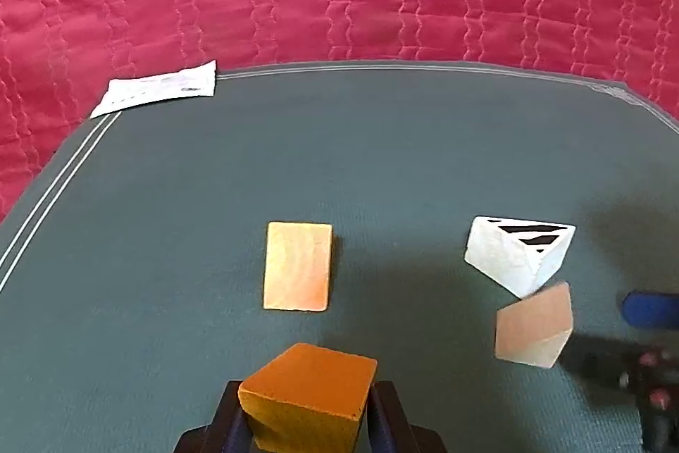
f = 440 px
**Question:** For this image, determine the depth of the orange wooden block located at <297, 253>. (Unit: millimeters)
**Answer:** Approx. 202 millimeters

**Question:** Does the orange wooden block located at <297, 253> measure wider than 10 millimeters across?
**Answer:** Yes

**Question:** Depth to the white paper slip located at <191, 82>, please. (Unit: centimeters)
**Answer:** Approx. 46.3 centimeters

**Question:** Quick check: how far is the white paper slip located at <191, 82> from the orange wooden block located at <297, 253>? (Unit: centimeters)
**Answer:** Approx. 36.9 centimeters

